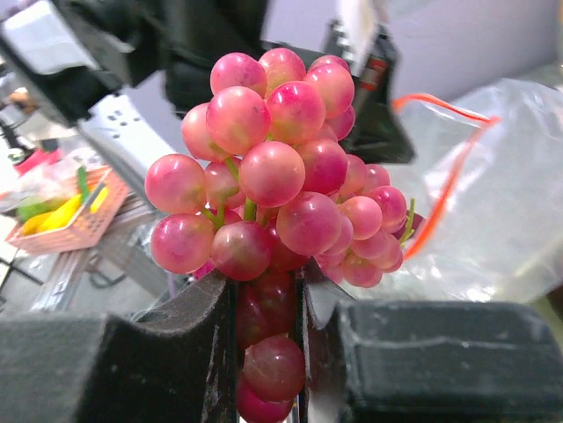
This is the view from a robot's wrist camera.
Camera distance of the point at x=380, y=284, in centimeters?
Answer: Roughly 48.2cm from the viewpoint.
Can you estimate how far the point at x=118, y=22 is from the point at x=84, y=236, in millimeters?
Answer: Roughly 716mm in a straight line.
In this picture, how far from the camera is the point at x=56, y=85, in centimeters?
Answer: Estimated at 39.2cm.
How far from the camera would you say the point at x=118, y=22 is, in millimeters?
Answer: 209mm, roughly.
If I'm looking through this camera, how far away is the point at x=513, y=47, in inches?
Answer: The camera is 26.0in from the point at x=513, y=47.
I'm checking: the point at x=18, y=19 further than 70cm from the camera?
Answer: No.
